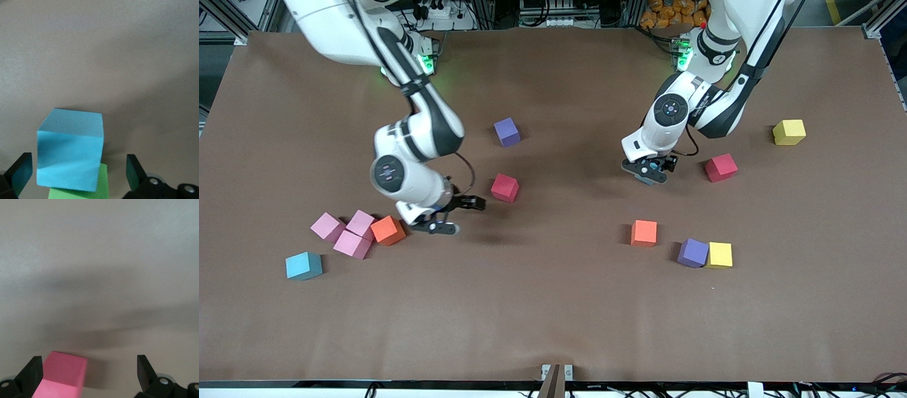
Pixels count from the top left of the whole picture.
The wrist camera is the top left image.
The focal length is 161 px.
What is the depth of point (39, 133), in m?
0.14
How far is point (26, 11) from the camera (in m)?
0.17
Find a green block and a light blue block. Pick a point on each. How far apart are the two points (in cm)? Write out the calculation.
Green block: pixel (80, 193), depth ~ 15.9 cm
Light blue block: pixel (70, 149), depth ~ 14.1 cm
Offset across the image ~ 5.0 cm
Depth offset = 15.9 - 14.1 = 1.8 cm
Distance = sqrt(offset across the image**2 + depth offset**2) = sqrt(5.0**2 + 1.8**2) = 5.3 cm
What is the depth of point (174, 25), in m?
0.16
